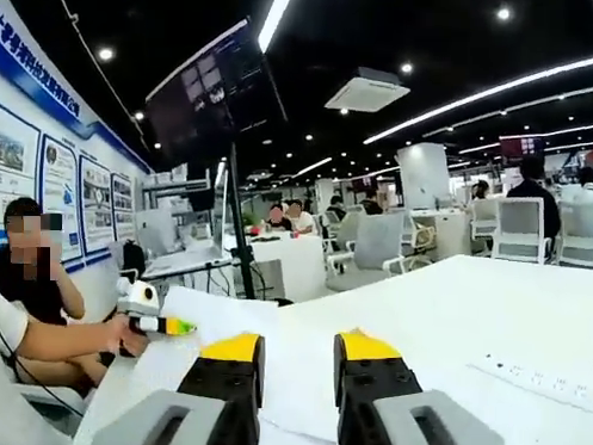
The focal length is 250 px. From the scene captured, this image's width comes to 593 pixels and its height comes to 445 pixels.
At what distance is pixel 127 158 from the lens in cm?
352.4

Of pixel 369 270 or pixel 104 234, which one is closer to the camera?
pixel 369 270

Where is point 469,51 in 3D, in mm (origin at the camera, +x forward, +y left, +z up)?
(2138, -2279, 2264)

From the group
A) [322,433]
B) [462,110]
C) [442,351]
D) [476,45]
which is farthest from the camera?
[462,110]

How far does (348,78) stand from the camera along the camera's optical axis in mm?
2631

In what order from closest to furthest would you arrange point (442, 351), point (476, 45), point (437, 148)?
point (442, 351), point (476, 45), point (437, 148)

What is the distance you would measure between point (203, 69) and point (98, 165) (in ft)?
9.088

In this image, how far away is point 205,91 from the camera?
70.8cm

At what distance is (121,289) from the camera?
0.368 m

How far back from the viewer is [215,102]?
0.714 m

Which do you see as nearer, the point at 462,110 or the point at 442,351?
the point at 442,351

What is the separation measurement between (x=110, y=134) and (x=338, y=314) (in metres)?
3.849

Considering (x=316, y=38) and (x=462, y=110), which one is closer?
(x=316, y=38)

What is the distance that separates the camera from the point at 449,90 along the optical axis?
321.9 cm

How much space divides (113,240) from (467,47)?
532.2 cm

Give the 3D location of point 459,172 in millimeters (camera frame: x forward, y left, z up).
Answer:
(5499, -4282, 1320)

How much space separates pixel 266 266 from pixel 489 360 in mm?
1872

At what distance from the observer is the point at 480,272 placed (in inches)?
25.03

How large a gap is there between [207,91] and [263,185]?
451.3 cm

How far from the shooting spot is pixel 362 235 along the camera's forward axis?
2.190 meters

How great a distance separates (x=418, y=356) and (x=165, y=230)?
4.568 meters

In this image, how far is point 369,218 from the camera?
7.118ft

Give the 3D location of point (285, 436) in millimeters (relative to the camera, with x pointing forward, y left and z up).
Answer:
(210, 13, -244)
